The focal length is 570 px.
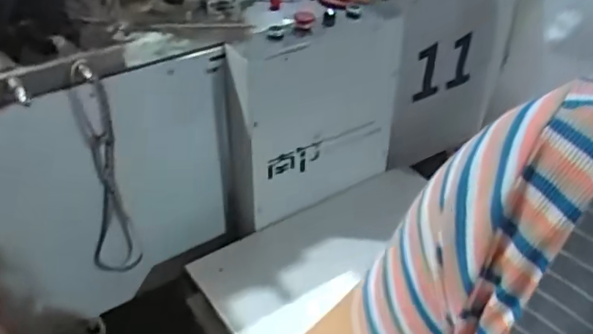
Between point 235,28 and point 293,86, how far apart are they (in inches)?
5.85

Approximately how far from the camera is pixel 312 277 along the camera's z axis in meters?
1.031

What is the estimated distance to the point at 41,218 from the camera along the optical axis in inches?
36.53

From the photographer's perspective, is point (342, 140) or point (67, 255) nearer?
point (67, 255)

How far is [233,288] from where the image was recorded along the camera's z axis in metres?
1.042

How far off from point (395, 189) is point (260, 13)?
0.548m

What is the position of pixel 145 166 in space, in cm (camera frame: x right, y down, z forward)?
(-26.8, -0.1, 100.7)

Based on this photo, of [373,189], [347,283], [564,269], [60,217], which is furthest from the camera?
[373,189]

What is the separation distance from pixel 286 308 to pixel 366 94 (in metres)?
0.453

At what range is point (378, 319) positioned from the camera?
31.6 centimetres

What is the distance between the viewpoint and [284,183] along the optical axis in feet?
3.672

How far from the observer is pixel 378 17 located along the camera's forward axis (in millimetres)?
1086

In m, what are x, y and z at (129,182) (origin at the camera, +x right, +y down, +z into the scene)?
(-0.295, 0.026, 0.999)

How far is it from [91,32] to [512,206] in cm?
88.5

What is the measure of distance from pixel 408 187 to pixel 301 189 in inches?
13.60

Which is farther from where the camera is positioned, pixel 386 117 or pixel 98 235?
pixel 386 117

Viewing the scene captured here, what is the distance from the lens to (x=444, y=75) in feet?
4.470

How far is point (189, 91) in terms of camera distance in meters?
0.984

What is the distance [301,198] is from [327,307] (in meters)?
0.245

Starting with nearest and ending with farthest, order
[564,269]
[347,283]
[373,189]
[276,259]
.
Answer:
[564,269]
[347,283]
[276,259]
[373,189]

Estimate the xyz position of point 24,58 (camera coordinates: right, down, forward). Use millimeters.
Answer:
(-449, -178, 935)

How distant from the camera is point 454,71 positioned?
4.523 ft
